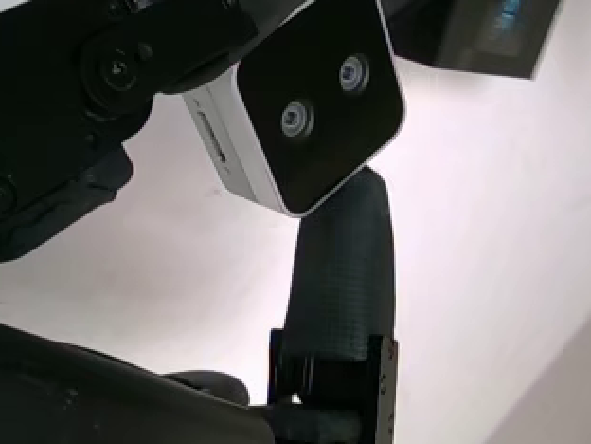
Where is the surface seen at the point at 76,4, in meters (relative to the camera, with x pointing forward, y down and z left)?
(0.085, -0.025, 0.026)

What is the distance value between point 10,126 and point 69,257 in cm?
17.6

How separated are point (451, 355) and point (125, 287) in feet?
1.06

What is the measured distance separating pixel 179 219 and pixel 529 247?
0.35 m

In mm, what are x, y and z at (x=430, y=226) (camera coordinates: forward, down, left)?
(429, 3, -75)

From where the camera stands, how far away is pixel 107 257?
260 millimetres

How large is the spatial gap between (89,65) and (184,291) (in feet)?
0.72

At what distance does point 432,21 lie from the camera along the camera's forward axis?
0.29 m

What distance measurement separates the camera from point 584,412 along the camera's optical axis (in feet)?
2.67

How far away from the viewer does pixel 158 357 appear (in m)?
0.31

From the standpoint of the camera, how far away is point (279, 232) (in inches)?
12.83

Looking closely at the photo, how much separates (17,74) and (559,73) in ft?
1.45

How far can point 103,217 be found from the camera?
0.25 meters

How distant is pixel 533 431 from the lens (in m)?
0.79

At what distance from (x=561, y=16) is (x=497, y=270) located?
173mm

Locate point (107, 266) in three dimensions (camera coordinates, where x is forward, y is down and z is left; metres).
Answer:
(0.262, 0.016, 0.068)

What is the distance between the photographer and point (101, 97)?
8.7 centimetres

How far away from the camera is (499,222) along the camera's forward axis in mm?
496
